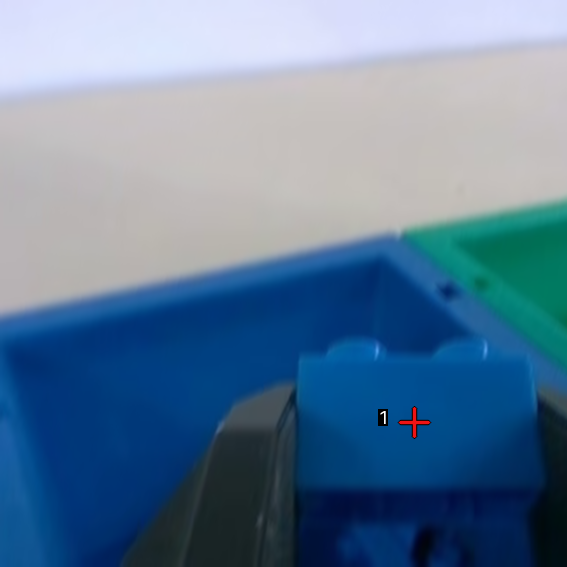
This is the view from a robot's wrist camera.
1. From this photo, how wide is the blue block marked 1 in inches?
0.8 inches.
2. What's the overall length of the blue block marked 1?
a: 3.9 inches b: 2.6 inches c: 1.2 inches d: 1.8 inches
c: 1.2 inches
